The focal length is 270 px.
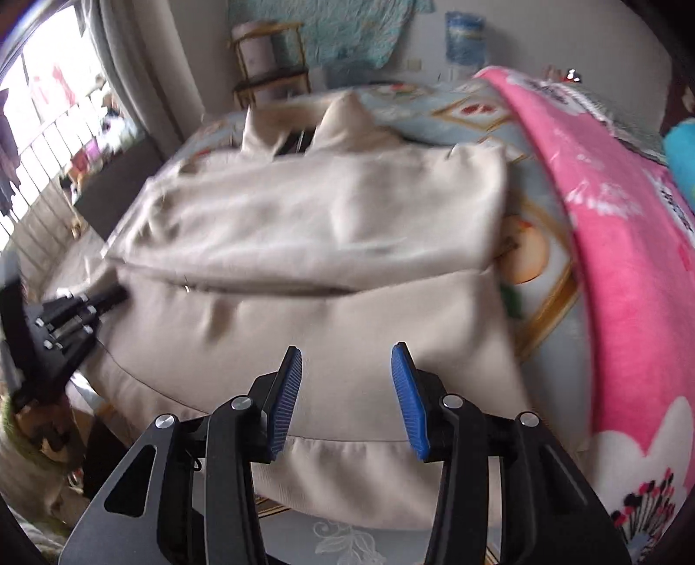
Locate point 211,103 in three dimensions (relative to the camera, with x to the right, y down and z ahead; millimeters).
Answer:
(-844, -1160, 1235)

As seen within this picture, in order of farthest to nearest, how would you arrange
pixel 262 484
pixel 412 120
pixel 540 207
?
pixel 412 120
pixel 540 207
pixel 262 484

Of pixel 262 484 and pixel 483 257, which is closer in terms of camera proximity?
pixel 262 484

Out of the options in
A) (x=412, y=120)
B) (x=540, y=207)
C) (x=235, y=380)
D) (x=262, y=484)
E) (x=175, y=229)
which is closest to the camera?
(x=262, y=484)

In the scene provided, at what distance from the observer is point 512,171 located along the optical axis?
225mm

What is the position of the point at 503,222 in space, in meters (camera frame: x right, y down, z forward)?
(0.137, -0.056, 0.197)

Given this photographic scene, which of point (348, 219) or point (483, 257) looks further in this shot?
point (348, 219)

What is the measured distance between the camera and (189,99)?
1.14m

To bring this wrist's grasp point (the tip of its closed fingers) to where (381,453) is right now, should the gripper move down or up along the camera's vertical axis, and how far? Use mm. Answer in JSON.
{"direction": "down", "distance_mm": 55}

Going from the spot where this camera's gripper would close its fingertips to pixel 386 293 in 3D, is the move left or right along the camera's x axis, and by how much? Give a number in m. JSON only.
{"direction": "right", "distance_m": 0.025}

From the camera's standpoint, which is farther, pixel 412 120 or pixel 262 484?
pixel 412 120

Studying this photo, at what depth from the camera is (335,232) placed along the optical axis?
0.21 m

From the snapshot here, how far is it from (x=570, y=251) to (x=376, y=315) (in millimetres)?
182

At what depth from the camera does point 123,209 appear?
1051 mm

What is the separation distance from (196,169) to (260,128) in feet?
0.41

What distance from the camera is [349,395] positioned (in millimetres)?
147

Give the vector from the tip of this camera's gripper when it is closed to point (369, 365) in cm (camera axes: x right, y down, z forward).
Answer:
(1.4, 1.0, 2.6)

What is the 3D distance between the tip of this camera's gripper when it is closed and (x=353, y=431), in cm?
4.6

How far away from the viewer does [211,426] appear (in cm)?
6.3

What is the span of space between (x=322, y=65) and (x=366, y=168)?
1704 mm

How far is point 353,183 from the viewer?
23.0 centimetres

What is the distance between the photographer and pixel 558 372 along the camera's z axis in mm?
125

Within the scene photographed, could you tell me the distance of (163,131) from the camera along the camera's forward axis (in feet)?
3.70

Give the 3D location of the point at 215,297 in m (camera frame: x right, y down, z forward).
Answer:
(-0.101, 0.008, 0.193)

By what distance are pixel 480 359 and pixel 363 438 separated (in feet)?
0.26

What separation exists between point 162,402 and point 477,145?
0.39 m

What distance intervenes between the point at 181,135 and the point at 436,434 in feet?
6.64
